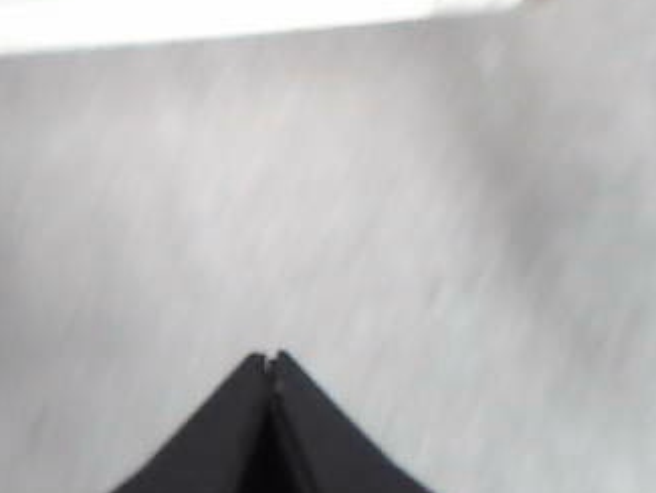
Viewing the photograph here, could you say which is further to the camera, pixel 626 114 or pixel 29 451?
pixel 626 114

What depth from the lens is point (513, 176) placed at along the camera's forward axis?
18.83 inches

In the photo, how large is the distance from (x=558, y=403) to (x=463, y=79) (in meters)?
0.17

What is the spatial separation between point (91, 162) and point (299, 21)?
0.420 ft

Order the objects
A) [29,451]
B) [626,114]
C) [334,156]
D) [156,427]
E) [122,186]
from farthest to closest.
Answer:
1. [626,114]
2. [334,156]
3. [122,186]
4. [156,427]
5. [29,451]

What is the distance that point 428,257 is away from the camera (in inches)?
17.08

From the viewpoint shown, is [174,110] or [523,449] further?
[523,449]

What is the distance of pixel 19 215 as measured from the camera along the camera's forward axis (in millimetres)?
341

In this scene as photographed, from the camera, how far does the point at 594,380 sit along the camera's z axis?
463mm

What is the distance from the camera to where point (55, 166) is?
354 millimetres

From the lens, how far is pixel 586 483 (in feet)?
1.45

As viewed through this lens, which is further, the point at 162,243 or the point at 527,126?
the point at 527,126

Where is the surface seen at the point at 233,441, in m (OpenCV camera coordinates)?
(-0.011, 0.022, 0.102)

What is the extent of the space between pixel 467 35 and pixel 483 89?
33mm

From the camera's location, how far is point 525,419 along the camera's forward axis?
17.08 inches

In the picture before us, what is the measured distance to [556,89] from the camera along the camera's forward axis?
0.52 metres

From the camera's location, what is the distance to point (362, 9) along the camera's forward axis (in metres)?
0.44

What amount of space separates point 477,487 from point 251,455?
0.32 metres

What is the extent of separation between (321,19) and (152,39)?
0.308ft

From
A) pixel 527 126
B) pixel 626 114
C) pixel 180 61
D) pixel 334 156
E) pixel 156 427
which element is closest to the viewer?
pixel 156 427

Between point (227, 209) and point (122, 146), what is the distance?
0.168 feet

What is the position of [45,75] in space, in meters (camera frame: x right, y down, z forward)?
(-0.115, -0.069, 0.363)

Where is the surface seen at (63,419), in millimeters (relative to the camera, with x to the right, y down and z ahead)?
(-95, 62, 327)
